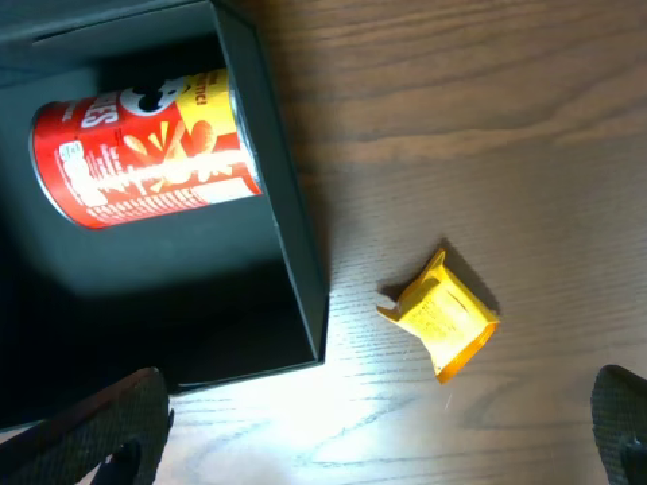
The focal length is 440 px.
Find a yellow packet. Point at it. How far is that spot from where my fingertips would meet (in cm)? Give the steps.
Where the fingertips would meet: at (372, 400), depth ≈ 9.5 cm
Yellow packet: at (438, 310), depth ≈ 28.8 cm
Forward = object depth - fingertip depth = 28.8 - 9.5 = 19.3 cm
Right of the fingertips ≈ 4.3 cm
Down from the fingertips ≈ 1.1 cm
Straight-line distance = √(forward² + right² + down²) = √(19.3² + 4.3² + 1.1²) = 19.8 cm
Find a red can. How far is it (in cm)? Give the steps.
Pixel: (142, 156)
Opposite edges: (38, 173), (236, 131)
Span in the image = √((236 - 38)² + (173 - 131)²) = 202 px
True span ≈ 9.5 cm
Depth = focal length · true span / span in the image = 440 · 9.5 / 202 = 20.7 cm
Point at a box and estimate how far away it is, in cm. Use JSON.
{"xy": [183, 294], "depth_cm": 29.9}
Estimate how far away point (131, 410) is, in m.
0.082
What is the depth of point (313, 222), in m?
0.291
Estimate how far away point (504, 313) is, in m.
0.322
